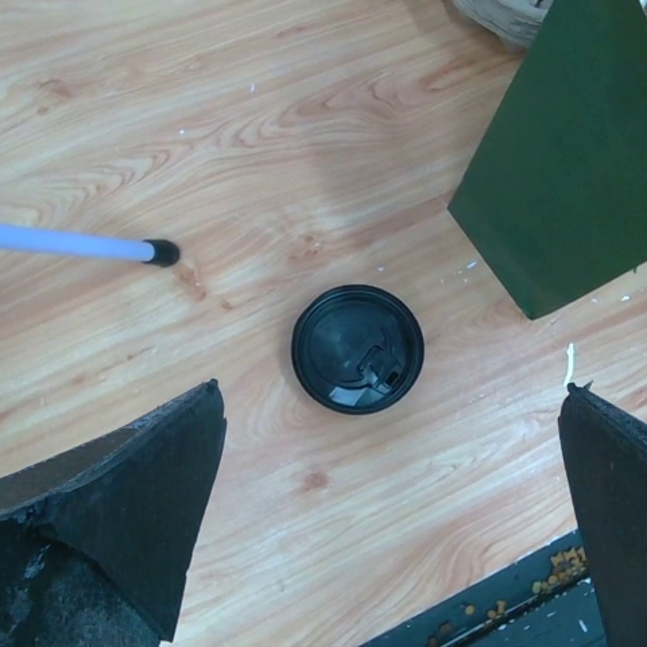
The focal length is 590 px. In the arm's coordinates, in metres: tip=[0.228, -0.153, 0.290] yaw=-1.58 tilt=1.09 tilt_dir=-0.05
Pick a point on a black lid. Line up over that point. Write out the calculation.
Black lid: at (356, 337)
Spot straight below the gripper: (359, 426)
Offset right in the picture ≈ -0.005 m
Offset up in the picture ≈ 0.062 m
Picture right, in the arm's axes = (cos(yaw), sin(yaw)) = (cos(-1.58), sin(-1.58)) = (-0.009, -1.000)
Picture up, in the arm's axes = (-sin(yaw), cos(yaw)) = (1.000, -0.009)
Move = offset right * picture right + offset up * picture up = -0.005 * (-0.009, -1.000) + 0.062 * (1.000, -0.009) = (0.062, 0.004) m
New position = tip + move = (0.228, -0.153) + (0.062, 0.004) = (0.290, -0.149) m
Length of the move = sqrt(0.062^2 + 0.004^2) = 0.062 m
Lined up to begin with (within 0.02 m)? 0.062 >= 0.02, so no
